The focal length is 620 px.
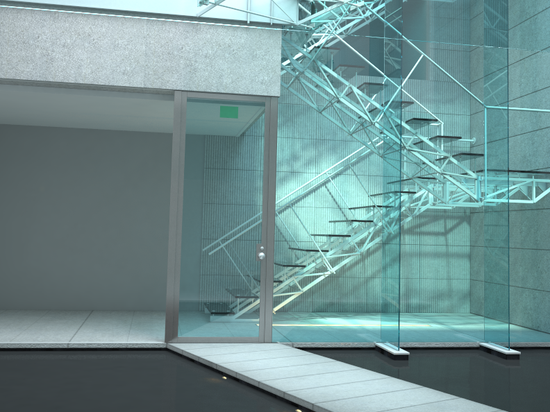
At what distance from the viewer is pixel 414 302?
5.34m

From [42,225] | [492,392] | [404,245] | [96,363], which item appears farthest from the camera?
[42,225]

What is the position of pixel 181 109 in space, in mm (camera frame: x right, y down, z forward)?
(-768, -797, 5016)

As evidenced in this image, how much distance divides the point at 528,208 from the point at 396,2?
13.1 feet

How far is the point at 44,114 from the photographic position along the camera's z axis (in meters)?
5.97

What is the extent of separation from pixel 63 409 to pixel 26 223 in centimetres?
383

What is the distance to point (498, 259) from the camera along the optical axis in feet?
17.2

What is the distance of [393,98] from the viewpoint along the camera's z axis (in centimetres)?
514

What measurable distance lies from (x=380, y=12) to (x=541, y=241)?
4158 millimetres

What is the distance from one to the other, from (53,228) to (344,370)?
12.9ft

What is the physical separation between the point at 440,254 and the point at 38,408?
3507mm

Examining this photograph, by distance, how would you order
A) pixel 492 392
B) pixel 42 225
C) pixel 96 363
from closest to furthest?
pixel 492 392 < pixel 96 363 < pixel 42 225

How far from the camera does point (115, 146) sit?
22.4 feet

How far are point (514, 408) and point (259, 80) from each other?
10.1 ft

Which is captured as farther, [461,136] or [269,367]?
[461,136]

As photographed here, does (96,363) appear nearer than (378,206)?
Yes

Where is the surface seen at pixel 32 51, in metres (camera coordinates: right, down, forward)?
(-1.92, -1.22, 4.78)

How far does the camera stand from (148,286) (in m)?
6.85

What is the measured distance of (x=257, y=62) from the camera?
5130mm

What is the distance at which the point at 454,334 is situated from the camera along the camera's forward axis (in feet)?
17.7

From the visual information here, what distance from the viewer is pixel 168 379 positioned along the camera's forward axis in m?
3.98

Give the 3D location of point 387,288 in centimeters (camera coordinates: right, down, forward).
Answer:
(93, 68, 514)

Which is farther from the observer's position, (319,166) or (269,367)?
(319,166)
